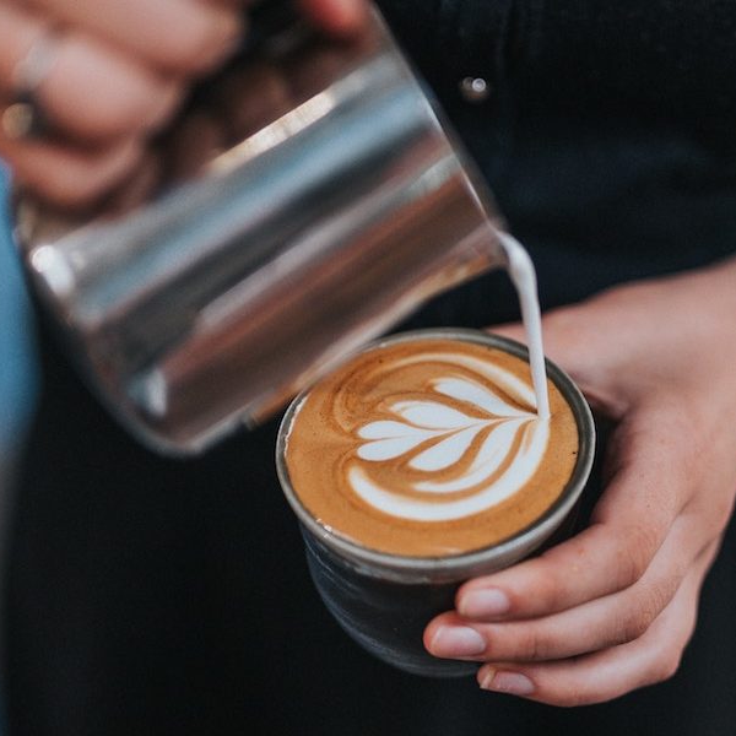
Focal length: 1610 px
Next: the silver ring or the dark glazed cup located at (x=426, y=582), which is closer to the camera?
I'd say the silver ring.
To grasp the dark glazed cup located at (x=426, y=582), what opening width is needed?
It measures about 9 cm.
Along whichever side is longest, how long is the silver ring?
Roughly 2 cm at its longest.
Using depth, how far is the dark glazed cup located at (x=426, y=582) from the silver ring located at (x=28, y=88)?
16 cm or so.
